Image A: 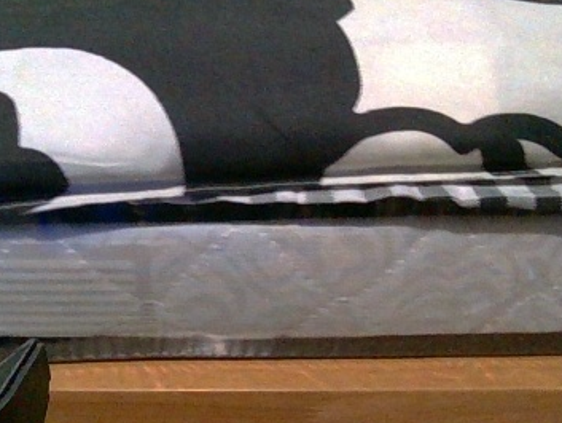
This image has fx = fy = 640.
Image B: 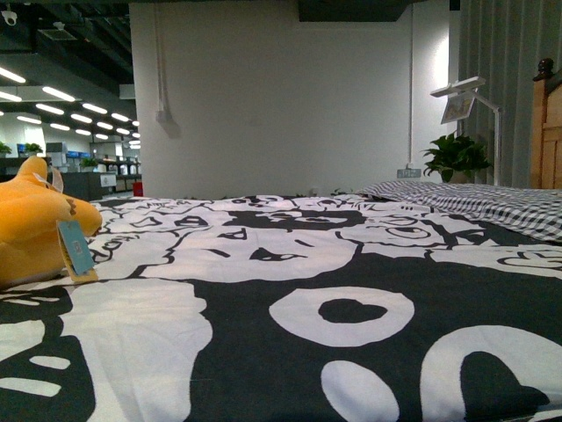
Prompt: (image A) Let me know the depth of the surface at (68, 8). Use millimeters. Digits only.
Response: 256

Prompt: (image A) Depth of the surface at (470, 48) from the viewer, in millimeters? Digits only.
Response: 238

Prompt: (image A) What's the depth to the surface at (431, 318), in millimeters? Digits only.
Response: 246

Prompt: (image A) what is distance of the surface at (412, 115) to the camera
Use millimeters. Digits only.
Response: 218

